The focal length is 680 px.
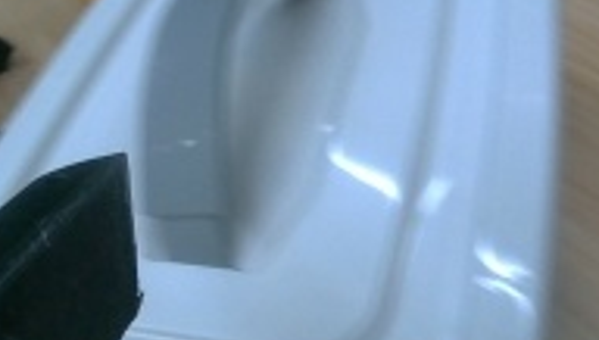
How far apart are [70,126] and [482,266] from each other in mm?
147

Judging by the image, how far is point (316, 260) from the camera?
175 mm

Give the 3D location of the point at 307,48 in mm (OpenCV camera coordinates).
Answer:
(3, -40, 223)

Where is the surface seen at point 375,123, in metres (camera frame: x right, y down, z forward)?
(0.023, -0.014, 0.201)

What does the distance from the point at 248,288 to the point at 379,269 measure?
0.033 metres

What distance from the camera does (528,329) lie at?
14.8 cm

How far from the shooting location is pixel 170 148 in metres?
0.177

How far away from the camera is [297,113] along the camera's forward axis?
20.7cm

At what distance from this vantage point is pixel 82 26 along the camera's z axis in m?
0.263

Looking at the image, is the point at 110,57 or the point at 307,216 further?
the point at 110,57

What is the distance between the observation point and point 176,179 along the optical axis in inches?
6.89

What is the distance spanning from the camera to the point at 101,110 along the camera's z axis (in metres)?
0.236

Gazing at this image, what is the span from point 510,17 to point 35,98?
0.163 metres

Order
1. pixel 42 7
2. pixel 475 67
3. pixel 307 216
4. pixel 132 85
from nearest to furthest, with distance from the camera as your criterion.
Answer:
1. pixel 307 216
2. pixel 475 67
3. pixel 132 85
4. pixel 42 7

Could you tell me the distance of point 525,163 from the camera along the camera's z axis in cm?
17.5

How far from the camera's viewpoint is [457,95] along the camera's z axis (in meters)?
0.200

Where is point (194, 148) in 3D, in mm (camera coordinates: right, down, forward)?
(-26, -6, 175)

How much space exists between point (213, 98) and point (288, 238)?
1.64 inches

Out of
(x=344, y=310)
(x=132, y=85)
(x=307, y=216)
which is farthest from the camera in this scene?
(x=132, y=85)

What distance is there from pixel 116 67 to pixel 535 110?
0.148 metres

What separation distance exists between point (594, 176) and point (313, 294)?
212 millimetres

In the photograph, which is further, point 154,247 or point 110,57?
point 110,57

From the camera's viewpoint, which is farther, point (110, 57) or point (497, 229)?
point (110, 57)
